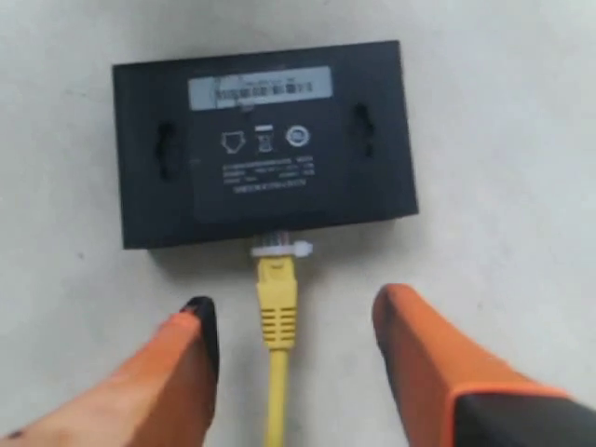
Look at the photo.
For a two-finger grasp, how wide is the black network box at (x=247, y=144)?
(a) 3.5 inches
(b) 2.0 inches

(b) 2.0 inches

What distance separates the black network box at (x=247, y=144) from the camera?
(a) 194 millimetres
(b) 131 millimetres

(b) 131 millimetres

